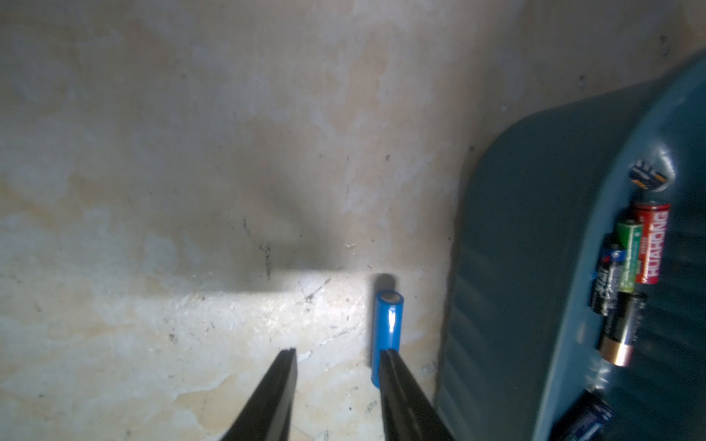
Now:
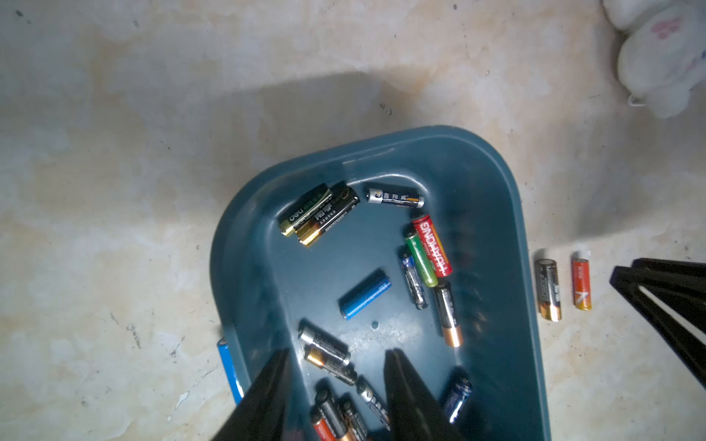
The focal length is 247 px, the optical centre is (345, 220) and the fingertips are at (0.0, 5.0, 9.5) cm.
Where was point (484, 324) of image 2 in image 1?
[679, 350]
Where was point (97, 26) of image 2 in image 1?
out of view
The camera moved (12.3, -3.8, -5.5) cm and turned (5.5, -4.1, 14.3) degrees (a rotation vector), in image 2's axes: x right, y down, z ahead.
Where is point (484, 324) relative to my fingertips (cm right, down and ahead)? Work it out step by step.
Same point in image 1: (679, 350)
Lens distortion: small
With the camera's turn undone = (679, 350) rotated by (-5.5, 4.1, -14.3) degrees = (781, 294)
Shift in x = 781 − 484 = 297 px
Pixels from centre = 781 − 345 = 436 px
Depth = (focal length × move right − pixels from centre × move ahead) ÷ shift = (247 × 12.3 − 436 × (-5.5)) ÷ 297 = (3038.1 − (-2398)) ÷ 297 = 5436.1 ÷ 297 = 18.3 cm
Right of the camera ≈ 10.3 cm
Down from the camera ≈ 7.3 cm
Offset = (right, down, depth) − fingertips = (10.3, 7.3, 18.3) − (0.0, 5.0, 9.5) = (10.3, 2.3, 8.8) cm
Between the fingers? no
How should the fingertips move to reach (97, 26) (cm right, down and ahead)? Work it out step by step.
Same point in image 1: out of view, so can't triangulate
Depth ≈ 15.0 cm
Right of the camera ≈ -15.2 cm
Down from the camera ≈ -11.1 cm
Offset = (right, down, depth) − fingertips = (-15.2, -11.1, 15.0) − (0.0, 5.0, 9.5) = (-15.2, -16.1, 5.5) cm
Between the fingers? no
